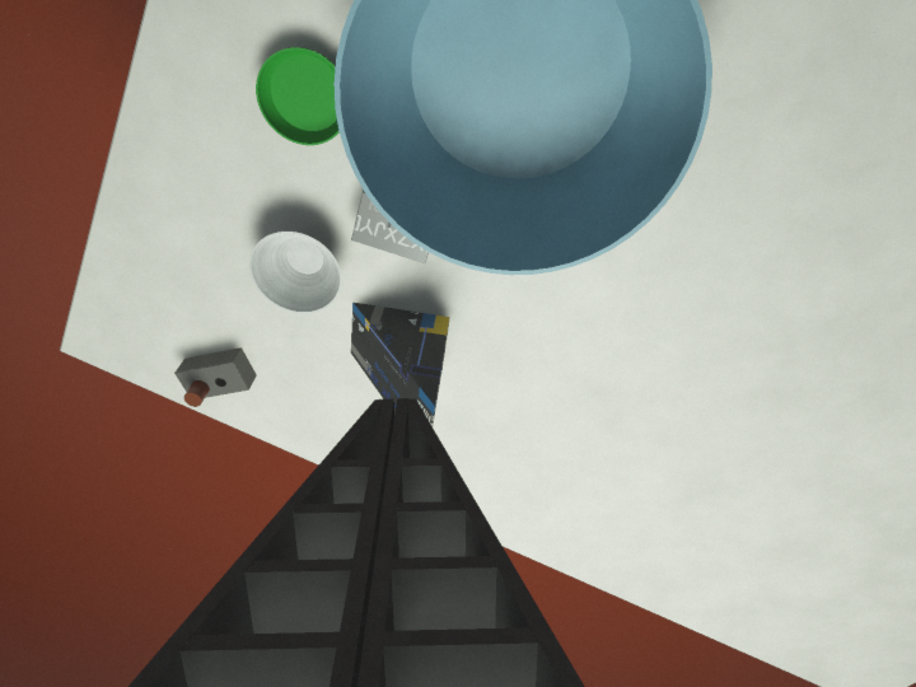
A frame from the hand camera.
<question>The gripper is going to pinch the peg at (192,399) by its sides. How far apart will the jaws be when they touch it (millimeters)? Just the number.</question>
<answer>18</answer>
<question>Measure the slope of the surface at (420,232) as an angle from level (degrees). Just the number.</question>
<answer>85</answer>
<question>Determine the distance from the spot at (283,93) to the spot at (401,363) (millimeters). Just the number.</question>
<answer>232</answer>
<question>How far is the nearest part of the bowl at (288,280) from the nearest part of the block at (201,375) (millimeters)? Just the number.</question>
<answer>93</answer>
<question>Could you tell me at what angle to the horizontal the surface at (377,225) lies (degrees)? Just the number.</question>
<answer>0</answer>
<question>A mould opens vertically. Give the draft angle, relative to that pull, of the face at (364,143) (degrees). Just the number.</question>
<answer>9</answer>
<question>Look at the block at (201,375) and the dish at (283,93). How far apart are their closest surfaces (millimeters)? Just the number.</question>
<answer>233</answer>
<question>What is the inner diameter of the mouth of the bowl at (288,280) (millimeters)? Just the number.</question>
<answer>77</answer>
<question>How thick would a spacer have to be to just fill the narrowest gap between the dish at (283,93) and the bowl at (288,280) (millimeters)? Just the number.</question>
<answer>71</answer>
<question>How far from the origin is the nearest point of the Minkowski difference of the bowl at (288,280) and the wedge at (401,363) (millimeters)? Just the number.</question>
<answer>34</answer>
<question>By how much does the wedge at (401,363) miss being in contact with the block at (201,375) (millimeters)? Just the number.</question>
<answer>107</answer>
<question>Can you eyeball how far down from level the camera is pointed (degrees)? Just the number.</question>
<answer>55</answer>
